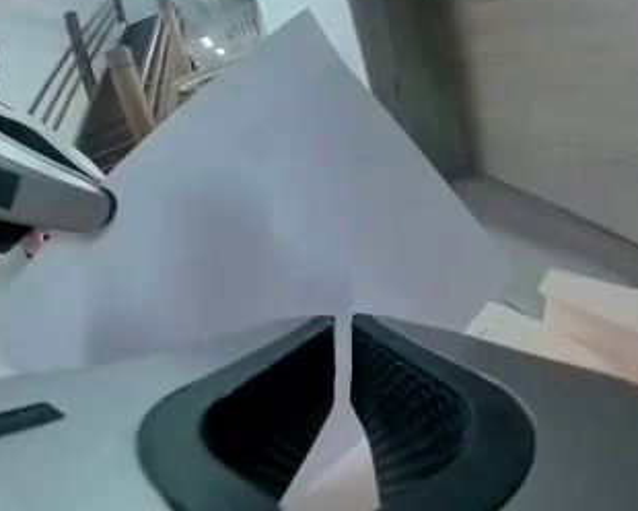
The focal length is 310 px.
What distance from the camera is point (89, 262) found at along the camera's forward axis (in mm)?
155

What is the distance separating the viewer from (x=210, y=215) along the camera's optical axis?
0.507ft

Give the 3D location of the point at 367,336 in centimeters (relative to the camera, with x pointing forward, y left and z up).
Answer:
(10.3, -1.5, -2.7)

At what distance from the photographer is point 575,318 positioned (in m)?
0.175

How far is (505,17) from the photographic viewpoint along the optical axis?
9.02 inches

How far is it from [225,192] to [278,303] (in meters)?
0.062

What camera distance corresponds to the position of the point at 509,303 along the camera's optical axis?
23.2 cm

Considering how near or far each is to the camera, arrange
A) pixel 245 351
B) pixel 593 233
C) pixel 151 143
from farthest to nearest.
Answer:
pixel 593 233 → pixel 151 143 → pixel 245 351

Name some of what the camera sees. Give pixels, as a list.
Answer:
- sheet (258, 194)

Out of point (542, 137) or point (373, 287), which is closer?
point (373, 287)

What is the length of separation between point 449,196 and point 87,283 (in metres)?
0.205

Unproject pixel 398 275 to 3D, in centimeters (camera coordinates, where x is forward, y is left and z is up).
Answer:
(16.2, -4.1, -1.1)

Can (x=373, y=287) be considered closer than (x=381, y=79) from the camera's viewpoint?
Yes

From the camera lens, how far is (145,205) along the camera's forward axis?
152mm

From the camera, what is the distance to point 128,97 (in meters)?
1.865

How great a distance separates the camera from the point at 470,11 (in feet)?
0.884

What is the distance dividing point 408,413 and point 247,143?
13.4 centimetres

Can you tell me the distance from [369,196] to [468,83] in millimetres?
327
